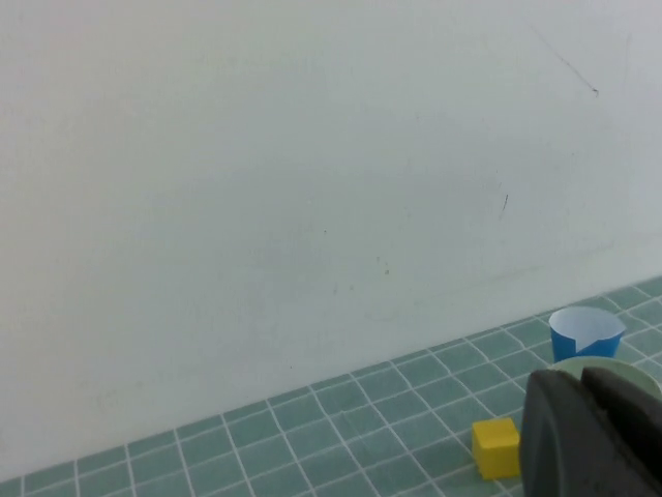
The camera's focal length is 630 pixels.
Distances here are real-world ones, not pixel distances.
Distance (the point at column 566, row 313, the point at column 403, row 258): 0.20m
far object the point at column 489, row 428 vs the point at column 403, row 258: the point at column 403, row 258
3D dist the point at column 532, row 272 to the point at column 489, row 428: 0.27m
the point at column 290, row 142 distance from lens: 0.60m
